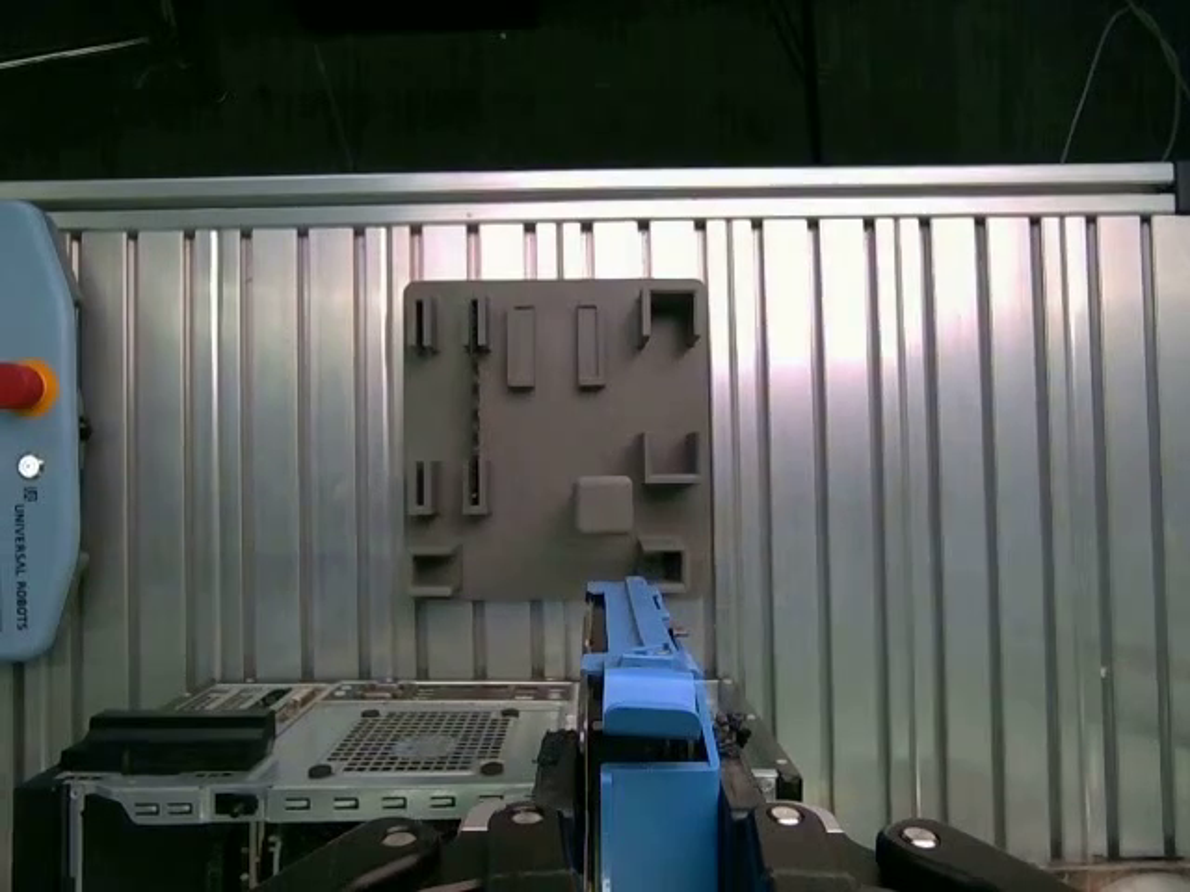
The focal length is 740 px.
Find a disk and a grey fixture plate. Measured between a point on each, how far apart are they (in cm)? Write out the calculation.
Disk: pixel (642, 697), depth ≈ 13.5 cm
Grey fixture plate: pixel (555, 437), depth ≈ 49.7 cm
Gap across the image ≈ 6.7 cm
Depth gap = 49.7 - 13.5 = 36.2 cm
Distance = sqrt(gap across the image^2 + depth gap^2) = sqrt(6.7^2 + 36.2^2) = 36.8 cm
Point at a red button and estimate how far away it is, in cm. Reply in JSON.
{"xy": [23, 389], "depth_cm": 44.3}
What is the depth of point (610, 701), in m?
0.13
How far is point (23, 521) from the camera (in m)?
0.46
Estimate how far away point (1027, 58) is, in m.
1.33
